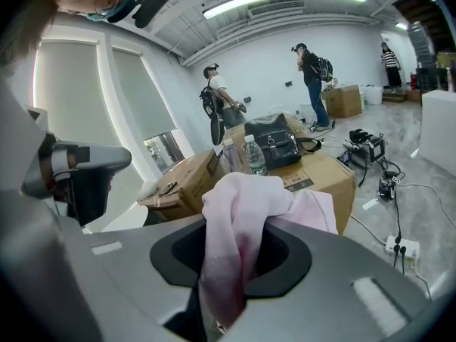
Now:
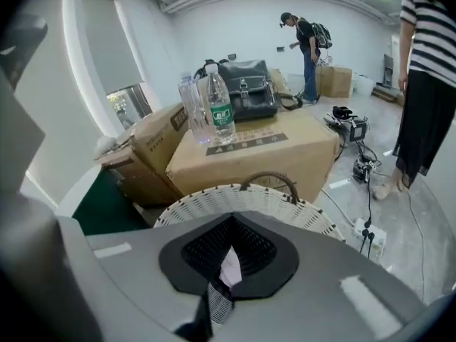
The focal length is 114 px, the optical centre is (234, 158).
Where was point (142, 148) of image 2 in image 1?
[188, 195]
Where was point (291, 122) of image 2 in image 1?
[314, 165]
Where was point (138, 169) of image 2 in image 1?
[181, 211]
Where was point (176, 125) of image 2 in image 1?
[211, 172]
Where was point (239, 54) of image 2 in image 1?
[253, 96]
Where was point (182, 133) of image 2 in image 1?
[217, 178]
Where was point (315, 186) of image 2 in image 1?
[343, 218]
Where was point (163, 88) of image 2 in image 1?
[192, 134]
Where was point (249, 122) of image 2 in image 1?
[279, 168]
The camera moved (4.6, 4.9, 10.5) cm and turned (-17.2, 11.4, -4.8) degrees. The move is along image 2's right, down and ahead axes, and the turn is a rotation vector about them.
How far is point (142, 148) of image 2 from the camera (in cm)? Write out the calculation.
In image 1: (188, 195)
Lens distortion: too large to triangulate
Depth ≈ 42.2 cm
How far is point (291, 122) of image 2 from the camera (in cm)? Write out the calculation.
In image 1: (314, 165)
Lens distortion: too large to triangulate
Depth ≈ 37.6 cm
